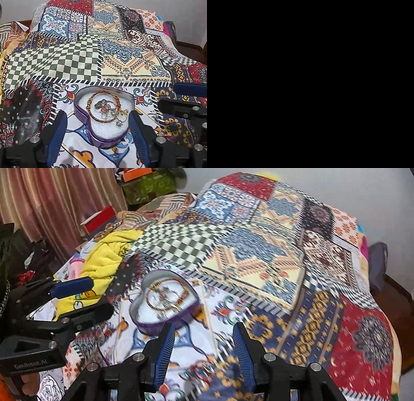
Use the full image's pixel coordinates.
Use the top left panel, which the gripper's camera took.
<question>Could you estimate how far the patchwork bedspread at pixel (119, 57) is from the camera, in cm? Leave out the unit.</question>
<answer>31.2</answer>
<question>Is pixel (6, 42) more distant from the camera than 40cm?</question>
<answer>Yep</answer>
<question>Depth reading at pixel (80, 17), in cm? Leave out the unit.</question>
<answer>57.7</answer>
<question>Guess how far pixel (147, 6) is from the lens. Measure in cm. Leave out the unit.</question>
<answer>132.5</answer>
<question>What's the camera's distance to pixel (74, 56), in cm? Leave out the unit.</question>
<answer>27.8</answer>
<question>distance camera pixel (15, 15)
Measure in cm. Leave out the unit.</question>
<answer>113.9</answer>
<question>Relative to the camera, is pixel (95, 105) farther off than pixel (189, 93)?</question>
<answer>Yep</answer>
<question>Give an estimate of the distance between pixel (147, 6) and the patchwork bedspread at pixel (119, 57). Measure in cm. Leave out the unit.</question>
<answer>139.9</answer>
